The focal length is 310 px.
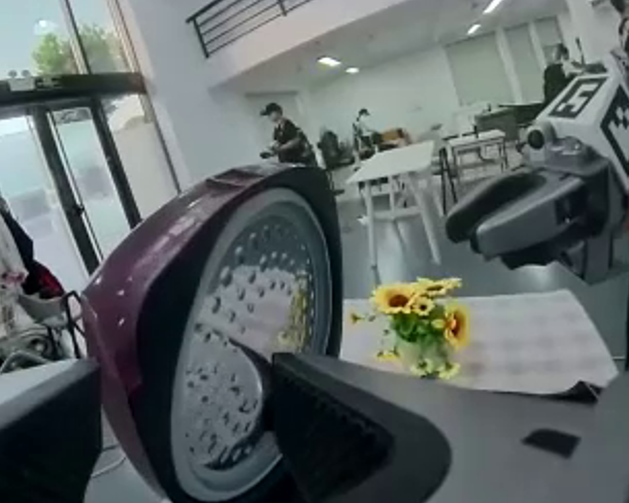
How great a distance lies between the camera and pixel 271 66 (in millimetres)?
4739

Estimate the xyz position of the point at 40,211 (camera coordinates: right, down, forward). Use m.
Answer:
(-2.738, -0.349, 2.321)

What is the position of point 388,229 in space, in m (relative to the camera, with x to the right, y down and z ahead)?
(0.798, -0.222, 3.539)

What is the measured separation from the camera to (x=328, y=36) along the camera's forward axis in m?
4.102

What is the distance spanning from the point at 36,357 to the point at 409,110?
8.207 meters

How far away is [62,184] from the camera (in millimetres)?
2544

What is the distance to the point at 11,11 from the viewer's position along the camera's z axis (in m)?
1.711

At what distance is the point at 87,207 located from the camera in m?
2.856

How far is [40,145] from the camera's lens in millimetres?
2269

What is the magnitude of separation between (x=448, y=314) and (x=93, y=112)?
4066 mm

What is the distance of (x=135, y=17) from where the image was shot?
3.197 m

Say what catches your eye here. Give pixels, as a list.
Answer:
- lid (223, 326)

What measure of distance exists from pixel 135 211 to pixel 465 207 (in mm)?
3995

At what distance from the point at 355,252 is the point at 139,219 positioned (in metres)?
2.652

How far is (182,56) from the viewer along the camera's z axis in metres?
4.091

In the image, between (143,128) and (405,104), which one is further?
(405,104)

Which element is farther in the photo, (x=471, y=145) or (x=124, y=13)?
(x=471, y=145)

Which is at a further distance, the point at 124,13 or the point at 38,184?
the point at 124,13
